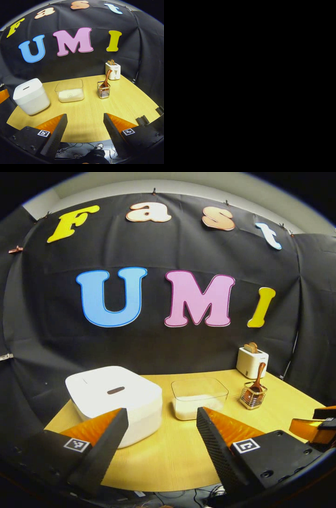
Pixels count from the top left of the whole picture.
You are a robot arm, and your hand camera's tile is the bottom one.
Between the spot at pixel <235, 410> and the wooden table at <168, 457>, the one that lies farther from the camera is the spot at pixel <235, 410>.
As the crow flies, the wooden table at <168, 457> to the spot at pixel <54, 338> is 800 millimeters.
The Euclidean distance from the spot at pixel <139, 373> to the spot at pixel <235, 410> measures 554 millimeters.
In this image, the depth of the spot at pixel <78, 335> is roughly 664 millimeters.
